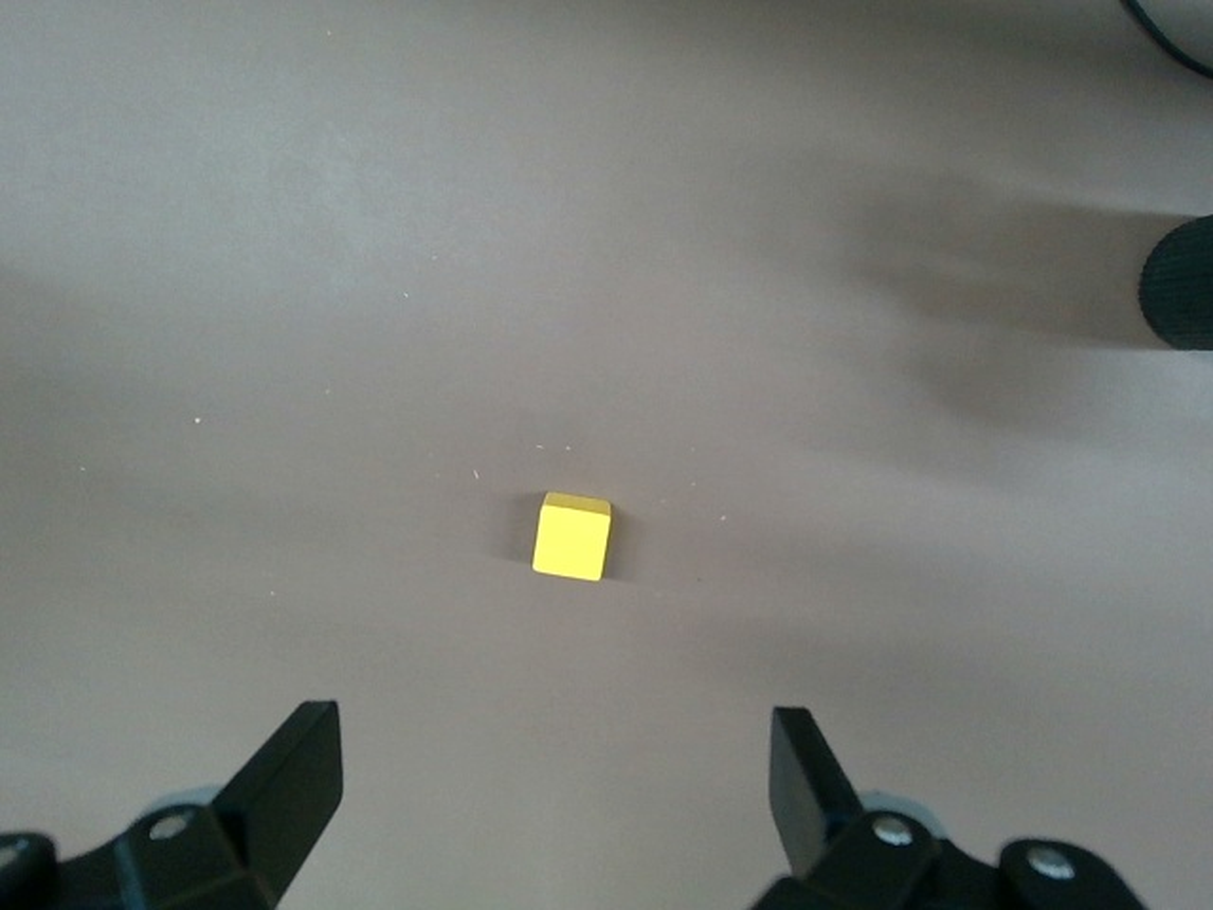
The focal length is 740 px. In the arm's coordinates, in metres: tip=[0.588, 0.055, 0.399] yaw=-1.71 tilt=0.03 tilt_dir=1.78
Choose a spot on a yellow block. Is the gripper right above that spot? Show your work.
Yellow block: at (575, 522)
Spot straight below the gripper: (608, 468)
Offset right in the image ≈ -0.023 m
Offset up in the image ≈ -0.030 m
Image right, in the arm's axes = (cos(yaw), sin(yaw)) = (cos(-1.71), sin(-1.71)) = (-0.139, -0.990)
Image up, in the arm's axes = (-sin(yaw), cos(yaw)) = (0.990, -0.139)
Move = offset right * image right + offset up * image up = -0.023 * (-0.139, -0.990) + (-0.030) * (0.990, -0.139) = (-0.027, 0.027) m
Goal = tip + move = (0.588, 0.055) + (-0.027, 0.027) = (0.561, 0.082) m
Length of the move = sqrt((-0.027)^2 + 0.027^2) = 0.038 m
Lined up (within 0.02 m)? 0.038 >= 0.02, so no
